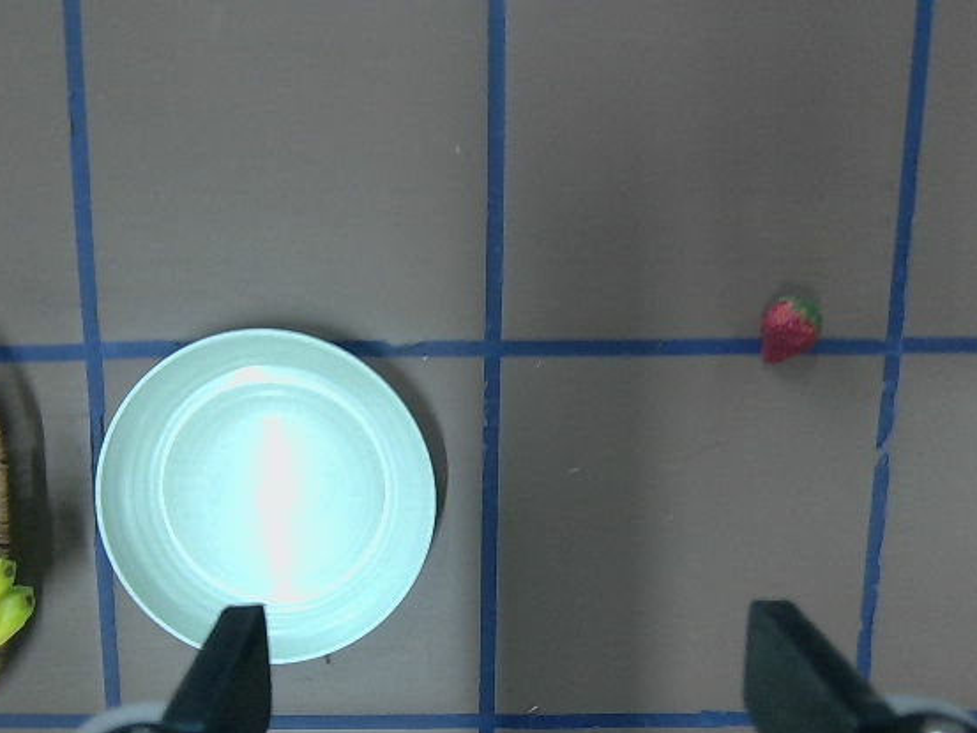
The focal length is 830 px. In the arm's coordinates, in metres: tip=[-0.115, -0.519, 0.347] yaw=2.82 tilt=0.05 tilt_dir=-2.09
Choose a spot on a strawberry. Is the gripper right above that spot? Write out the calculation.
Strawberry: pixel (792, 322)
Going straight down, the gripper lands at: (474, 396)
Offset right in the image ≈ 0.177 m
Offset up in the image ≈ 0.042 m
Image right, in the arm's axes = (cos(yaw), sin(yaw)) = (cos(2.82), sin(2.82)) = (-0.949, 0.316)
Image up, in the arm's axes = (-sin(yaw), cos(yaw)) = (-0.316, -0.949)
Move = offset right × image right + offset up × image up = 0.177 × (-0.949, 0.316) + 0.042 × (-0.316, -0.949) = (-0.181, 0.016) m
New position = tip + move = (-0.115, -0.519) + (-0.181, 0.016) = (-0.296, -0.503) m
Length of the move = √((-0.181)² + 0.016²) = 0.182 m
Lined up (within 0.02 m)? 0.182 ≥ 0.02, so no
